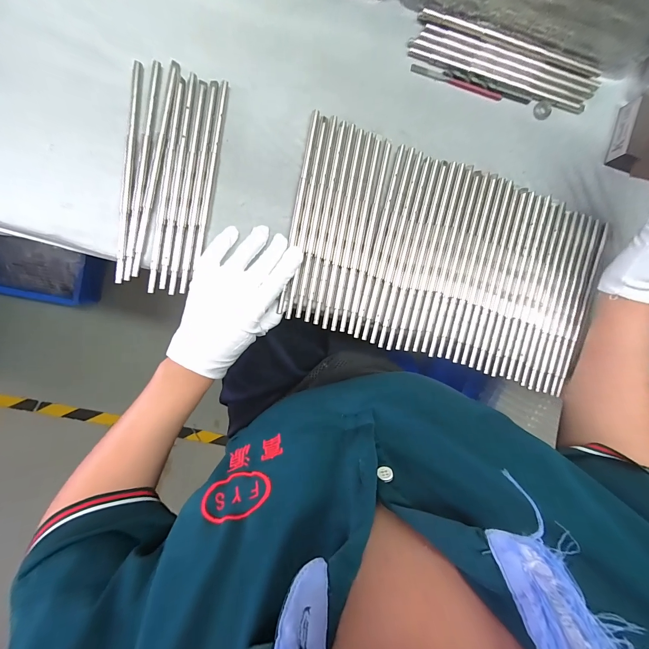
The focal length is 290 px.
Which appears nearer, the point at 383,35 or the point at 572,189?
the point at 383,35

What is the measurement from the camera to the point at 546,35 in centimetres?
31.7

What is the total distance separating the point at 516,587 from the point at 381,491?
0.07 m

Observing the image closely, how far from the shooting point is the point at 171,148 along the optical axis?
29.0cm

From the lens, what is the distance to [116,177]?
0.29 meters

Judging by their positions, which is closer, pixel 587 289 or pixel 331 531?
pixel 331 531

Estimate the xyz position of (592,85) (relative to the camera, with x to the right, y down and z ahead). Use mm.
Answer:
(305, -271, 335)

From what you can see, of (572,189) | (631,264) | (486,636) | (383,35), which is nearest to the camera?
(486,636)

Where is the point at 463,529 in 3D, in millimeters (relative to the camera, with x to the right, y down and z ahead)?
(68, 100, 144)

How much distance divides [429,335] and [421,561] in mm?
220

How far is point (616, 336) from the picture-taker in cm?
29.8

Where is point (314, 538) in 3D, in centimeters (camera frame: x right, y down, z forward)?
(-0.6, 12.3, 17.0)

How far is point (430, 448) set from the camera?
8.26 inches

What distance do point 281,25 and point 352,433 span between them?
40.0 centimetres

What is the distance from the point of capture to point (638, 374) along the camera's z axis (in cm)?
29.1

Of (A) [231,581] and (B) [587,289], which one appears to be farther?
(B) [587,289]

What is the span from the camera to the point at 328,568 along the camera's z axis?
0.450 ft

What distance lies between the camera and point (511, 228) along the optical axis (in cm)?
33.6

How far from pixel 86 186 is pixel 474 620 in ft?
1.42

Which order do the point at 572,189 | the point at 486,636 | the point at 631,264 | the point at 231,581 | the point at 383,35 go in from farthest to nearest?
the point at 572,189, the point at 383,35, the point at 631,264, the point at 231,581, the point at 486,636

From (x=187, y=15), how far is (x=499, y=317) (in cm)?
44.6

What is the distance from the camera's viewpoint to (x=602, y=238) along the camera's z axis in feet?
1.14

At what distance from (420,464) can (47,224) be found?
39.3cm
